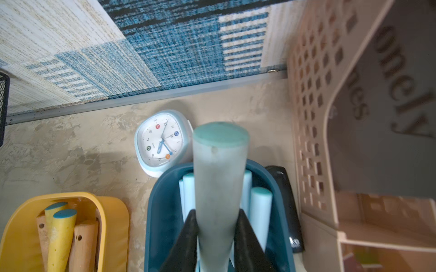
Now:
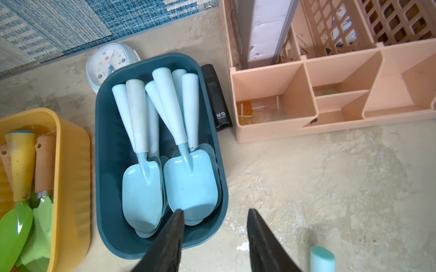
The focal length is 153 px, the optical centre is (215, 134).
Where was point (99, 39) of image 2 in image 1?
[147, 89]
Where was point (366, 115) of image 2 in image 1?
out of view
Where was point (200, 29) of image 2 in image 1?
[264, 101]
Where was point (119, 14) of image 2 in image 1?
[173, 71]
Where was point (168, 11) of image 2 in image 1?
[226, 71]
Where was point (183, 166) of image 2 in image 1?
out of view
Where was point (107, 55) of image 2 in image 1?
[158, 123]
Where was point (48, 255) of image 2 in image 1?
out of view
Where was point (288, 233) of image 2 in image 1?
out of view
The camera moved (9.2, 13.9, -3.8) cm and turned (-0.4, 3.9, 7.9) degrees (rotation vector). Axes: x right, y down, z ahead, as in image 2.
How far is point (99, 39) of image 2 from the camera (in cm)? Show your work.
Same point in image 1: (147, 89)
Lens distortion: small, but non-square pixels can throw off triangulation
Estimated depth ≈ 36.6 cm
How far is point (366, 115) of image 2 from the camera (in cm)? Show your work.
Same point in image 1: out of view, so can't triangulate
Estimated depth ≈ 20.7 cm
